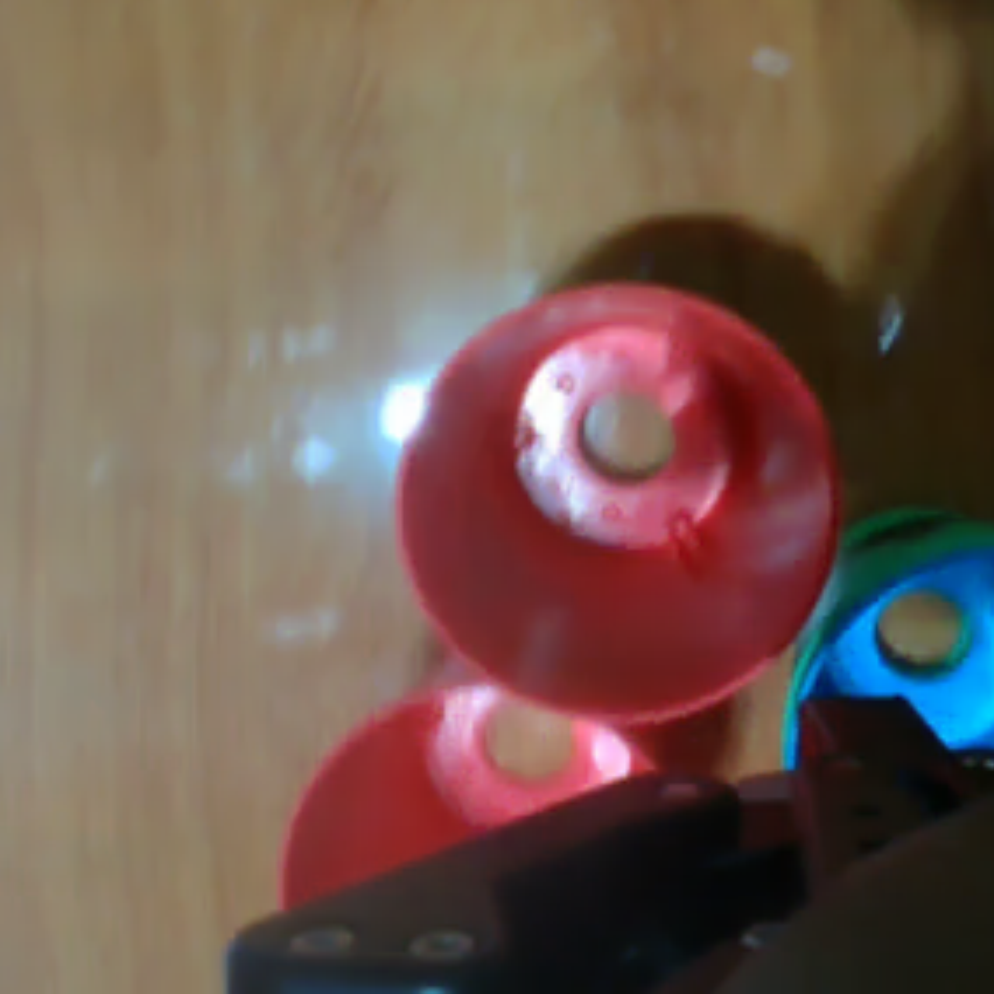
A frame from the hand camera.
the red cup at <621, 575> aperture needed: 77mm
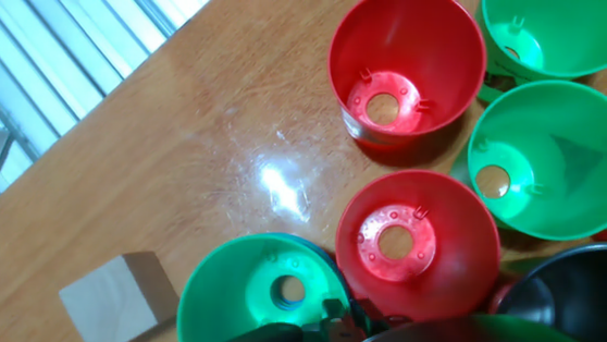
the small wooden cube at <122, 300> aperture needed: 64mm
